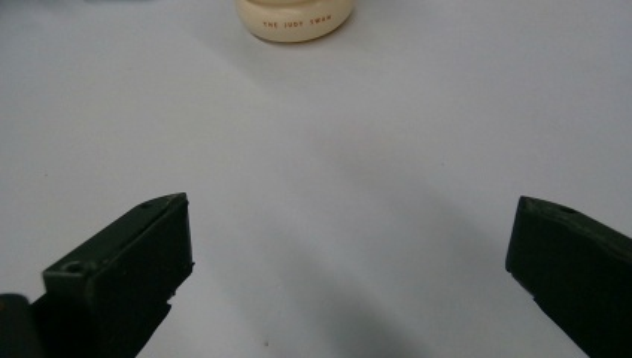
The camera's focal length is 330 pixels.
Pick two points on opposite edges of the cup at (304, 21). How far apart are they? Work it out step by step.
Real size ~ 8.4 cm
Edges: (242, 21), (345, 21)
Size in pixels = 345 - 242 = 103 px
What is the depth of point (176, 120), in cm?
23.3
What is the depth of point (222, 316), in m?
0.153
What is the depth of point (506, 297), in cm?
14.3
